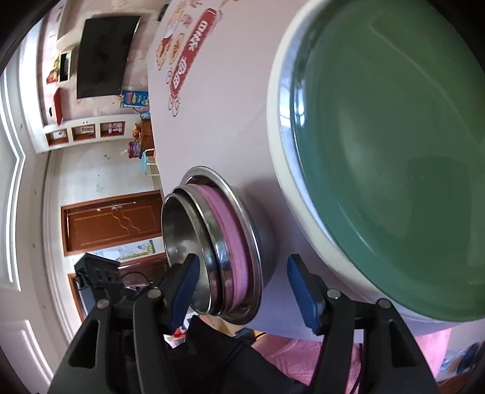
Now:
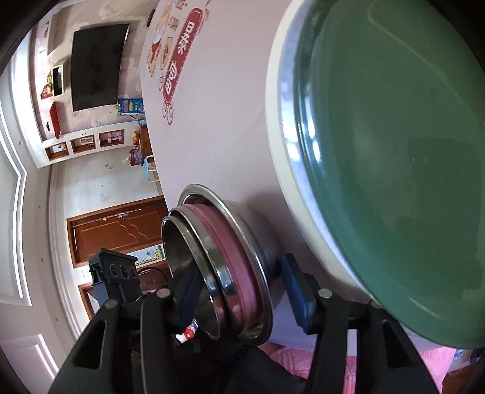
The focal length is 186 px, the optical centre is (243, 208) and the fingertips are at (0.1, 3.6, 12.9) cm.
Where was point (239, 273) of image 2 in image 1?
[235, 249]
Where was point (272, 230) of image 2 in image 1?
[266, 215]
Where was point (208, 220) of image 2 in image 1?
[210, 198]
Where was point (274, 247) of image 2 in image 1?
[268, 231]
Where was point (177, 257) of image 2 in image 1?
[174, 236]
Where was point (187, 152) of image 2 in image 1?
[190, 144]
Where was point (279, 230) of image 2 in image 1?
[274, 217]
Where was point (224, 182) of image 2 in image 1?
[224, 172]
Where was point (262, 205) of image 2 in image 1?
[259, 192]
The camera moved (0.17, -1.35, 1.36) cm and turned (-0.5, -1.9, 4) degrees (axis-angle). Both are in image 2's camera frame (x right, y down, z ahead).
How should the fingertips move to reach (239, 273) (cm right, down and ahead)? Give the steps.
In image 1: (235, 249)
Lens distortion: too large to triangulate
Estimated depth ≈ 9.7 cm
Right of the camera ≈ -0.2 cm
Down from the camera ≈ 3.6 cm
Offset = (right, down, depth) - fingertips = (-0.2, 3.6, 9.7) - (0.1, 3.6, 12.9) = (-0.3, 0.0, -3.2) cm
Between the fingers? maybe
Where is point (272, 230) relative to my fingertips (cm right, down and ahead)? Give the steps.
In image 1: (266, 215)
Lens distortion: small
Corrected for the turn = (266, 215) rotated by (0.5, 1.9, -4) degrees = (273, 212)
Shift in y = 212 - 230 = -18 px
Pixels from centre = 212 - 208 = 4 px
Depth = (focal length × move down - pixels from centre × move ahead) / shift = (186 × (-1.35) - 4 × 1.36) / (-18) = (-251.1 - 5.44) / (-18) = -256.54 / (-18) = 14.3 cm
Right of the camera = (x - centre x) × depth / focal length = (272 - 243) × 14.3 / 186 = 2.2 cm
Down from the camera = (y - centre y) × depth / focal length = (230 - 208) × 14.3 / 186 = 1.7 cm
Offset = (right, down, depth) - fingertips = (2.2, 1.7, 14.3) - (0.1, 3.6, 12.9) = (2.1, -1.9, 1.4) cm
Between the fingers? no
